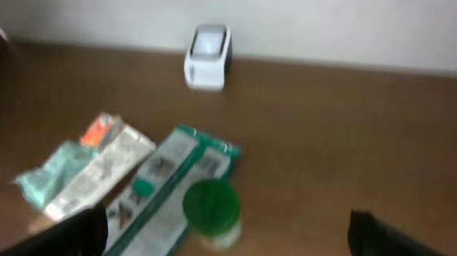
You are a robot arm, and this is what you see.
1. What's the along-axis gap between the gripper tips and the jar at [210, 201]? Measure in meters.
The jar at [210, 201]: 0.158 meters.
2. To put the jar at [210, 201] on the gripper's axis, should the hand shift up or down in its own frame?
You'd move down.
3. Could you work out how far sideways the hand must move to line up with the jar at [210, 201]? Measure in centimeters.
Approximately 1.3 centimeters left.
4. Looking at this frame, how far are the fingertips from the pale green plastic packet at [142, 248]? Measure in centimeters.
It's 28.6 centimeters.
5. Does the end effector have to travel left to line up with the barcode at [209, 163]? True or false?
True
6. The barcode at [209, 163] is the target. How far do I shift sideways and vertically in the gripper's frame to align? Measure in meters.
It's 0.021 meters left and 0.143 meters down.
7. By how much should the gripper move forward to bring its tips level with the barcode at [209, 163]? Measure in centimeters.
About 27.6 centimeters along the axis.
